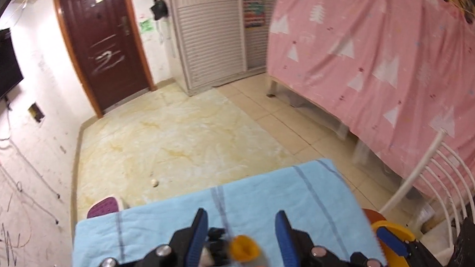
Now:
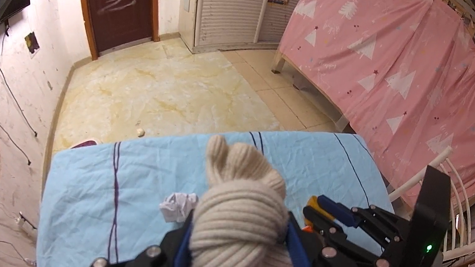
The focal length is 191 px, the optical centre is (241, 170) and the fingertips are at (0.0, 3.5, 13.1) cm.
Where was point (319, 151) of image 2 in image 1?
[276, 190]
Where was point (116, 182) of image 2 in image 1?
[121, 241]
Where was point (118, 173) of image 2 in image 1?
[122, 235]
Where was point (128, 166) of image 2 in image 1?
[128, 229]
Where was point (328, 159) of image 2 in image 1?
[286, 195]
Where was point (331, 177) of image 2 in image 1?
[290, 211]
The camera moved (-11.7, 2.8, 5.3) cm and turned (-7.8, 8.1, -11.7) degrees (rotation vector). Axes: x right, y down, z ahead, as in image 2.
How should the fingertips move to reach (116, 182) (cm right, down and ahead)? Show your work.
In image 1: (121, 241)
Lens distortion: too large to triangulate
Depth by eye ≈ 20.8 cm
Right of the camera ≈ -16.0 cm
Down from the camera ≈ 1.5 cm
From the fingertips = (right, down, depth) - fingertips = (-16.0, 1.5, 20.8) - (0.0, 3.5, 13.1) = (-16.0, -2.0, 7.7) cm
Between the fingers? no
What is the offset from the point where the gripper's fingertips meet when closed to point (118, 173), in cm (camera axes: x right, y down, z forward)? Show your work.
In image 1: (122, 235)
Lens distortion: too large to triangulate
Depth by eye ≈ 21.4 cm
Right of the camera ≈ -16.1 cm
Down from the camera ≈ 0.3 cm
From the fingertips = (right, down, depth) - fingertips = (-16.1, 0.3, 21.4) - (0.0, 3.5, 13.1) = (-16.1, -3.2, 8.3) cm
Between the fingers? no
